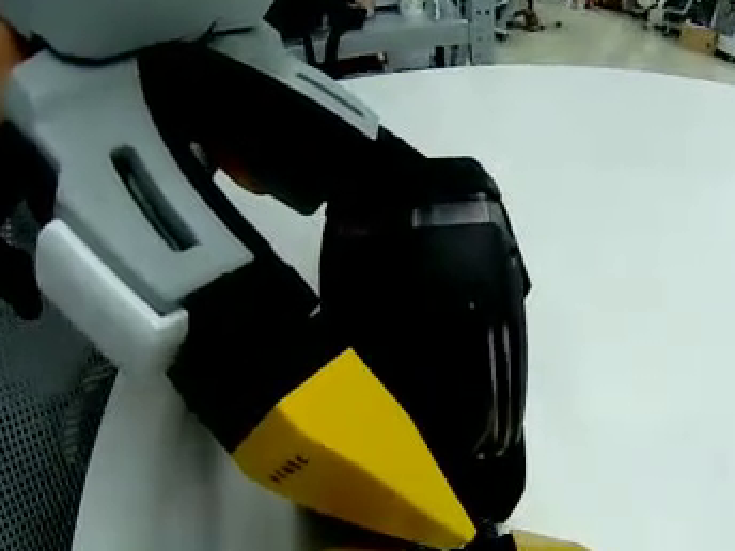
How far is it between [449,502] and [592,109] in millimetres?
351

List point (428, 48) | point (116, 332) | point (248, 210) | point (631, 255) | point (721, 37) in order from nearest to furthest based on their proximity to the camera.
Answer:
point (116, 332)
point (631, 255)
point (248, 210)
point (428, 48)
point (721, 37)

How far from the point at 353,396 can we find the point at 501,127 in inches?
11.17

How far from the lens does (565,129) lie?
0.981 feet

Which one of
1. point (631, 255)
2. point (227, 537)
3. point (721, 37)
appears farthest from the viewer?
point (721, 37)

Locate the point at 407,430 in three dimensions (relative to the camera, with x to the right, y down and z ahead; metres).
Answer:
(0.007, 0.028, 0.080)

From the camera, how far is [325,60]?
34.07 inches

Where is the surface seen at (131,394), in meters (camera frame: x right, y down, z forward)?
(-0.107, 0.049, 0.178)

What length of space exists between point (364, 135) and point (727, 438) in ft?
0.541

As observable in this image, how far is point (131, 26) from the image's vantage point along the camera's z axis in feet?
0.260

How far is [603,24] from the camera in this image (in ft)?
11.902

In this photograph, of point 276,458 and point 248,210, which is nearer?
point 276,458

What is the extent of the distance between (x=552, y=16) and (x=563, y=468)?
492.0 cm

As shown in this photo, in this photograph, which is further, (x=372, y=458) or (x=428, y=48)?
(x=428, y=48)

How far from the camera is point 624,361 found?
0.148 m

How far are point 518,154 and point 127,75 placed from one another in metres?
0.244

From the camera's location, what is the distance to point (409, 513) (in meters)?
0.077

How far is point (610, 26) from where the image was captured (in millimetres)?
3567

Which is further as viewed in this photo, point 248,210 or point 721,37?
point 721,37

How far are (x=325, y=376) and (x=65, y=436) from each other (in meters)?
0.179

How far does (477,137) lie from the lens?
11.79 inches

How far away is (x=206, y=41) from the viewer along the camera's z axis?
11.4 centimetres

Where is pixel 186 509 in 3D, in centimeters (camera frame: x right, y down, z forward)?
(-6.6, 7.8, 13.5)
